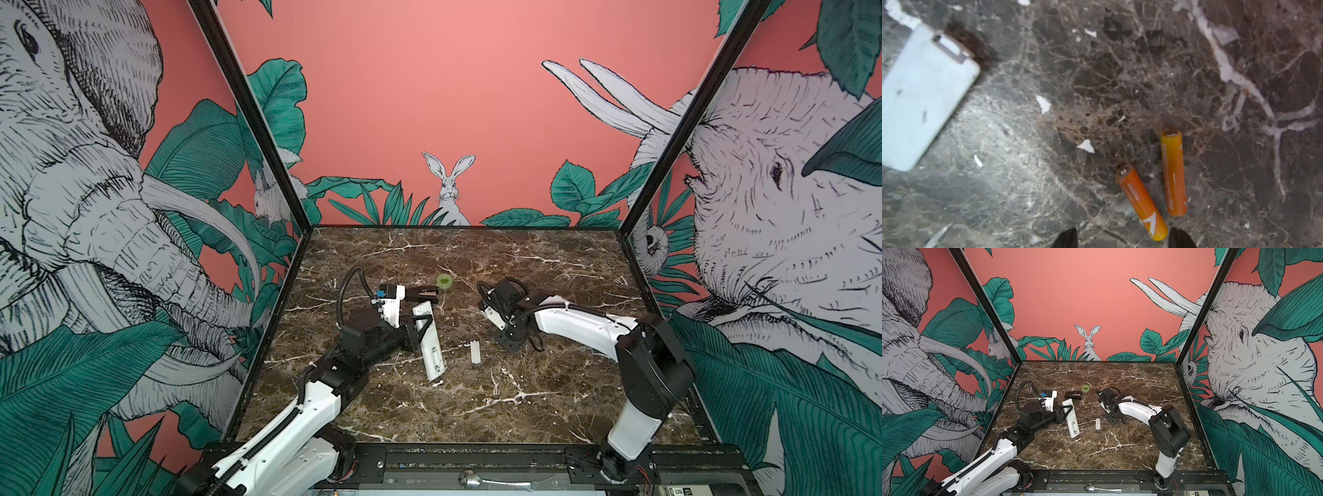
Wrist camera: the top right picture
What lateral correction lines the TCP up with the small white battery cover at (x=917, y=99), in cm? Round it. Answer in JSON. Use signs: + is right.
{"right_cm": -8}
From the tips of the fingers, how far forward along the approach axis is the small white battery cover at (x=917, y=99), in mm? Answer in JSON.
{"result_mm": 26}
